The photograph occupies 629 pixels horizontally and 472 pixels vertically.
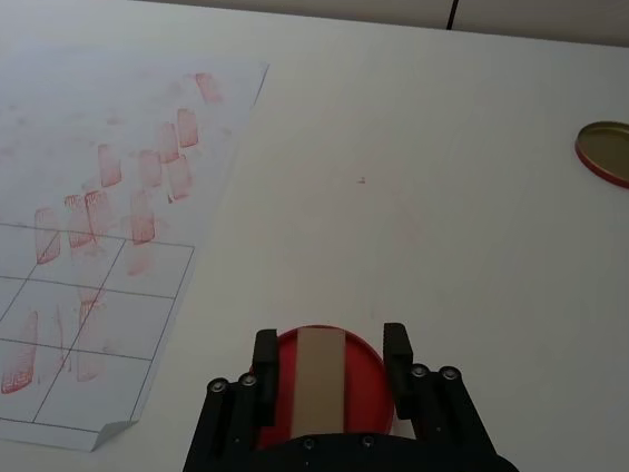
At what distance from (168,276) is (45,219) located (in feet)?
0.284

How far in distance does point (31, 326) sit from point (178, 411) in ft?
0.287

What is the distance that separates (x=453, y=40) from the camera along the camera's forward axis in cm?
38.1

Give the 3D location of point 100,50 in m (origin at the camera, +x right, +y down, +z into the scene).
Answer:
(-0.175, -0.152, 0.356)

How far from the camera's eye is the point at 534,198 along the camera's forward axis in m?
0.279

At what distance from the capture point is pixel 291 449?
0.357 ft

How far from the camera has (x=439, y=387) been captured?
0.476 feet

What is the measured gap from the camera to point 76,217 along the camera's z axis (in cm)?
25.6

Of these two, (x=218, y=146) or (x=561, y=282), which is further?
(x=218, y=146)

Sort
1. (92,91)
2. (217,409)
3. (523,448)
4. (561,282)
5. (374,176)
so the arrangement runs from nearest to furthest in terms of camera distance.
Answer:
(217,409)
(523,448)
(561,282)
(374,176)
(92,91)

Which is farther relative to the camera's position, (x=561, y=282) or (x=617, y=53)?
(x=617, y=53)

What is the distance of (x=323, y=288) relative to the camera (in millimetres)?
234

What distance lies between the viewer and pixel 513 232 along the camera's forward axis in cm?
26.2

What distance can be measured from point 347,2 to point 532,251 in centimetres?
28.4

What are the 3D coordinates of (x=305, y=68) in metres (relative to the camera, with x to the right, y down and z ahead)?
(-0.007, -0.136, 0.352)

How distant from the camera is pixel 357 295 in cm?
23.2

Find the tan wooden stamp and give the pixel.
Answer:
[324, 377]

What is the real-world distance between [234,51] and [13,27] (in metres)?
0.191
